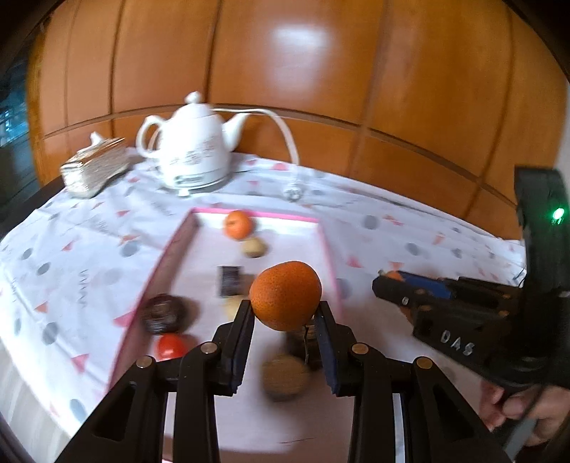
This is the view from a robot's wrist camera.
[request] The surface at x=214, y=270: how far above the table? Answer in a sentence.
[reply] The surface at x=214, y=270 is 0.000 m above the table.
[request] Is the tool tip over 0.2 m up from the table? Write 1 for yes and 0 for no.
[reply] 0.
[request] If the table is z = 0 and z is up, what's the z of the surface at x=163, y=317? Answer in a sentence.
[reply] The surface at x=163, y=317 is 0.028 m above the table.
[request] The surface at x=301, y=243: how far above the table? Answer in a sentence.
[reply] Relative to the table, the height of the surface at x=301, y=243 is 0.000 m.
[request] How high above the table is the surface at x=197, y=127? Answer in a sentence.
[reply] The surface at x=197, y=127 is 0.124 m above the table.
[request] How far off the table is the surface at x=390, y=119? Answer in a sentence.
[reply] The surface at x=390, y=119 is 0.196 m above the table.
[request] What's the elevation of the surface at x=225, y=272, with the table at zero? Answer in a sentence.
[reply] The surface at x=225, y=272 is 0.037 m above the table.
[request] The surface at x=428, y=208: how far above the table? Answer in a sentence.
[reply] Measured up from the table, the surface at x=428, y=208 is at 0.017 m.
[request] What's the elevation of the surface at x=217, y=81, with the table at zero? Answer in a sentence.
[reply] The surface at x=217, y=81 is 0.219 m above the table.
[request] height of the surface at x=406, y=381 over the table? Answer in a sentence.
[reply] The surface at x=406, y=381 is 0.125 m above the table.
